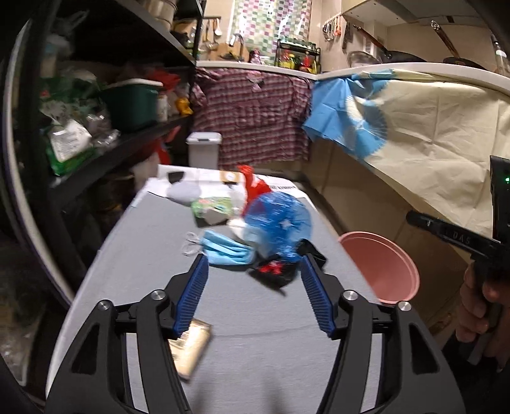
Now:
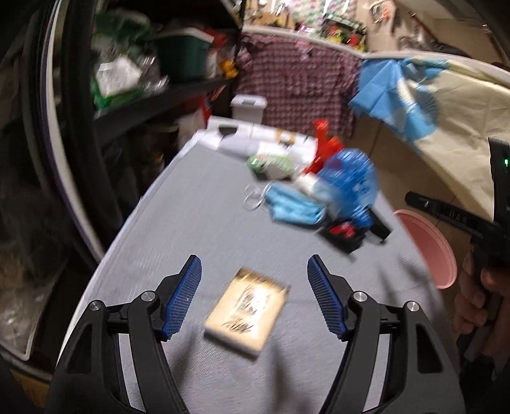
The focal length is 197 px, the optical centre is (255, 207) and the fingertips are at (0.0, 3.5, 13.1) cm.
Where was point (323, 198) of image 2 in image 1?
[252, 240]
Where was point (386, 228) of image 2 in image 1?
[319, 260]
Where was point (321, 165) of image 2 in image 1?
[247, 209]
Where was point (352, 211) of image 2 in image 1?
[279, 250]
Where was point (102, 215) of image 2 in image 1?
[68, 266]
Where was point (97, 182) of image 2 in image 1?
[60, 240]
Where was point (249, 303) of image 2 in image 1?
[183, 339]
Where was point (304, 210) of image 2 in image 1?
[235, 253]
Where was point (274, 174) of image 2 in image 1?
[212, 218]
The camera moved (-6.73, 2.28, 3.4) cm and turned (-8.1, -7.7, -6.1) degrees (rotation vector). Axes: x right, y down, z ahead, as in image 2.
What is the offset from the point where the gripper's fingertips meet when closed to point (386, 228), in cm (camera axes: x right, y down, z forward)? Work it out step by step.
In image 1: (319, 260)
Lens distortion: too large to triangulate
Depth by eye ≈ 25.8 cm
Right of the camera ≈ 20.5 cm
Down from the camera ≈ 3.3 cm
Offset = (right, down, depth) - fingertips = (20.5, 3.3, 25.8) - (0.0, 3.5, 13.1) = (20.5, -0.2, 12.7) cm
Is that point where the fingertips would close? no
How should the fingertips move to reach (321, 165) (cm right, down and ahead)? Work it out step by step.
In image 1: (247, 209)
Lens distortion: too large to triangulate
Depth by eye ≈ 31.1 cm
Right of the camera ≈ 11.1 cm
Down from the camera ≈ -7.1 cm
Offset = (right, down, depth) - fingertips = (11.1, -7.1, 31.1) - (0.0, 3.5, 13.1) = (11.1, -10.6, 18.0) cm
Is that point where the fingertips would close? no
